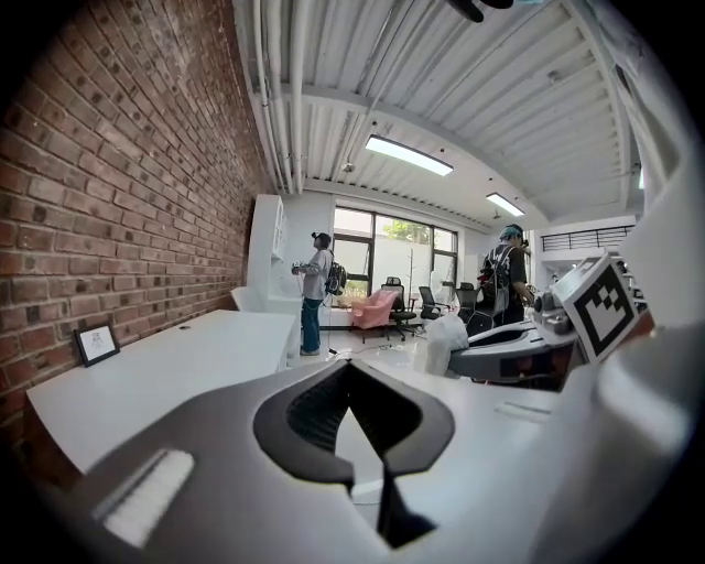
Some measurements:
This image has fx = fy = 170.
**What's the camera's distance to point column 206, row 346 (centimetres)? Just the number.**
52.3

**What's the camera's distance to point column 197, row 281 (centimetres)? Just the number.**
84.1

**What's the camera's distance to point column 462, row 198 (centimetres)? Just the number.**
310.8

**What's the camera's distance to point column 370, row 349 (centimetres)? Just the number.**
243.7

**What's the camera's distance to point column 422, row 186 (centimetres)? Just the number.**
293.5

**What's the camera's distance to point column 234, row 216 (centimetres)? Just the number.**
124.8

